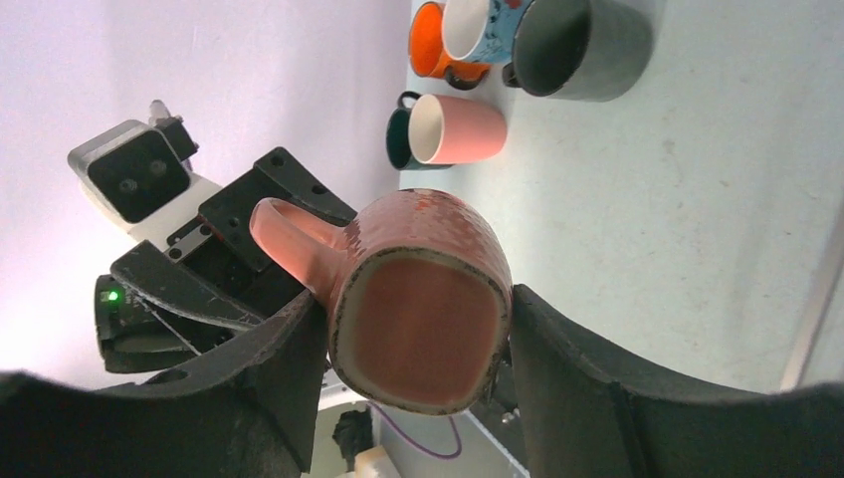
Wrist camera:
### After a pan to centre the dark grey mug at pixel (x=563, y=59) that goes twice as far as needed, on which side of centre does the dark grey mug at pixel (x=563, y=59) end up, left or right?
left

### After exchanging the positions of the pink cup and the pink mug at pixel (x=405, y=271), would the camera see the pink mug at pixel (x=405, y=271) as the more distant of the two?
yes

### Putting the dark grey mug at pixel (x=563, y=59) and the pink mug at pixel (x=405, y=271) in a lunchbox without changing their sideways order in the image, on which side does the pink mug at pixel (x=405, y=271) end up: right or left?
left

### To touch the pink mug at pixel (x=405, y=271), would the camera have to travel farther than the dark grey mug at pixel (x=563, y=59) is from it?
no

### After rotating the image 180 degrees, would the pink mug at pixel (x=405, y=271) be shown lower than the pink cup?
no

